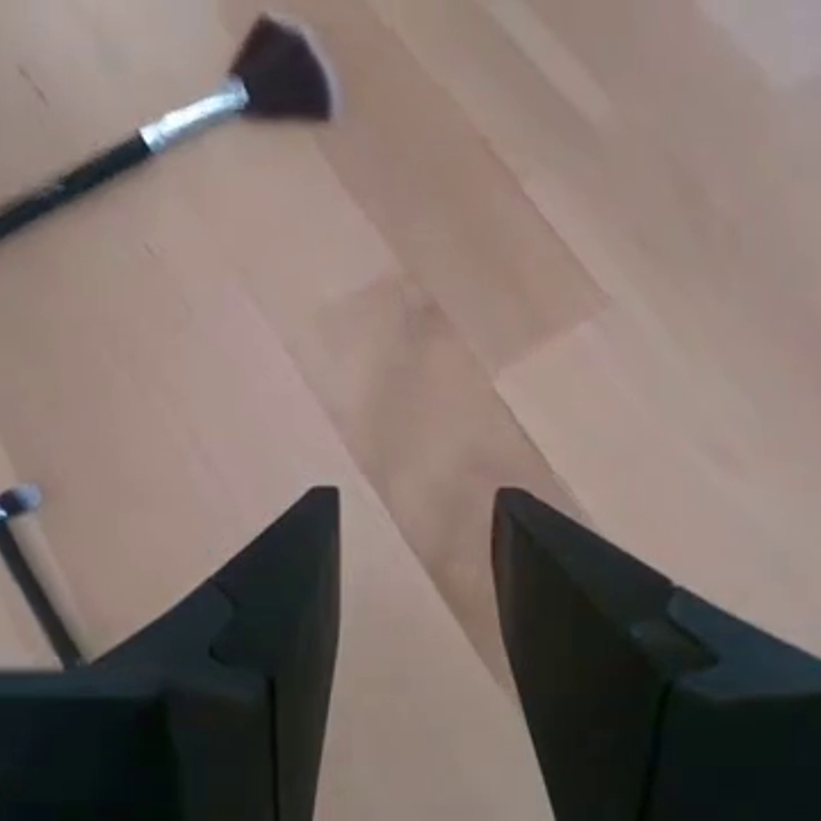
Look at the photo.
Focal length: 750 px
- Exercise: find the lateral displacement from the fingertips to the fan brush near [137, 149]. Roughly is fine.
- Probably 85 millimeters left.
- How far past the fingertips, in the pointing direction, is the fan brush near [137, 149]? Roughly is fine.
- 181 millimeters forward.
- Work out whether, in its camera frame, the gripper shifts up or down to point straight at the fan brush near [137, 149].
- It's up.
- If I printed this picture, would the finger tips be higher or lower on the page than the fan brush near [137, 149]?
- The finger tips are lower in the picture.
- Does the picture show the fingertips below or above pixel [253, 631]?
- The fingertips appear above pixel [253, 631] in the picture.
